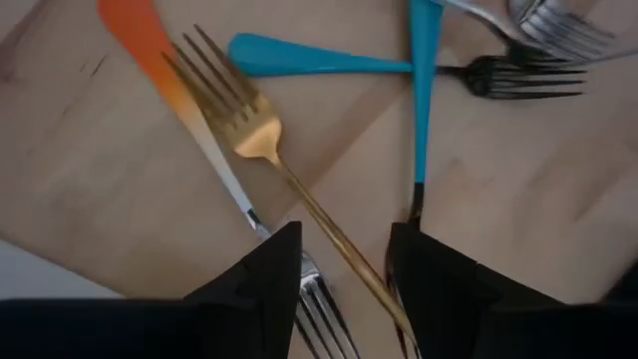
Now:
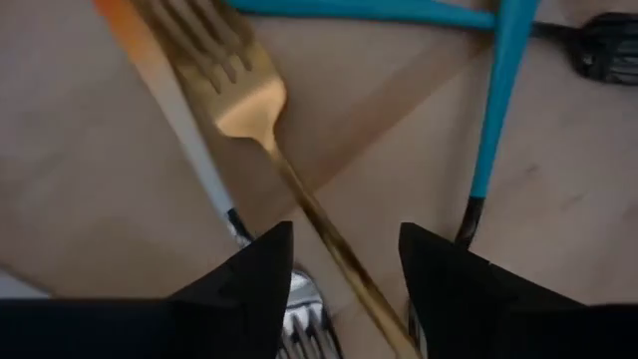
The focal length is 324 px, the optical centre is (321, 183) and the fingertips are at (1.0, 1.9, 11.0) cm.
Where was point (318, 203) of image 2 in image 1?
[313, 199]
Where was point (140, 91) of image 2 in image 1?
[182, 132]
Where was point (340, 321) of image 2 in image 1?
[336, 289]
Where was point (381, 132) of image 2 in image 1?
[348, 145]
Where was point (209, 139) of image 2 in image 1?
[231, 161]
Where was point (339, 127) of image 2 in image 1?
[319, 144]
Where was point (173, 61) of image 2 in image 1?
[204, 111]
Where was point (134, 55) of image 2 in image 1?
[177, 108]
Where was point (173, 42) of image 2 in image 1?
[204, 98]
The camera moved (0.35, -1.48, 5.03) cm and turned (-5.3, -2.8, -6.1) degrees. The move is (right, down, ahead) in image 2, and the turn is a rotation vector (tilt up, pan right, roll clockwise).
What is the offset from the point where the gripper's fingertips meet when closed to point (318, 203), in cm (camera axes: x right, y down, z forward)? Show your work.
Match in image 1: (313, 199)
Lens distortion: small
Corrected for the turn = (313, 199) rotated by (5.3, 2.8, 6.1) degrees = (329, 169)
Disparity in y = 169 − 203 = -34 px
Pixels from centre = 169 − 183 = -14 px
Depth = (focal length × move down − pixels from centre × move ahead) / disparity = (324 × (-1.48) − (-14) × 5.03) / (-34) = (-479.52 − (-70.42)) / (-34) = -409.1 / (-34) = 12.0 cm
Right of the camera = (x − centre x) × depth / focal length = (318 − 321) × 12.0 / 324 = -0.1 cm
Down from the camera = (y − centre y) × depth / focal length = (203 − 183) × 12.0 / 324 = 0.7 cm
From the fingertips = (right, down, depth) − fingertips = (-0.1, 0.7, 12.0) − (1.0, 1.9, 11.0) = (-1.1, -1.2, 1.0) cm
Between the fingers? maybe
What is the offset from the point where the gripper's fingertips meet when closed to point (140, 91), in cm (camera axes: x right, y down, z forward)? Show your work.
Match in image 1: (182, 132)
Lens distortion: small
Corrected for the turn = (182, 132) rotated by (5.3, 2.8, 6.1) degrees = (205, 88)
Disparity in x = 205 − 140 = 65 px
Pixels from centre = 205 − 321 = -116 px
Depth = (focal length × move right − pixels from centre × move ahead) / disparity = (324 × 0.35 − (-116) × 5.03) / 65 = (113.4 − (-583.48)) / 65 = 696.88 / 65 = 10.7 cm
Right of the camera = (x − centre x) × depth / focal length = (140 − 321) × 10.7 / 324 = -6.0 cm
Down from the camera = (y − centre y) × depth / focal length = (91 − 183) × 10.7 / 324 = -3.0 cm
From the fingertips = (right, down, depth) − fingertips = (-6.0, -3.0, 10.7) − (1.0, 1.9, 11.0) = (-7.0, -4.9, -0.3) cm
Between the fingers? no
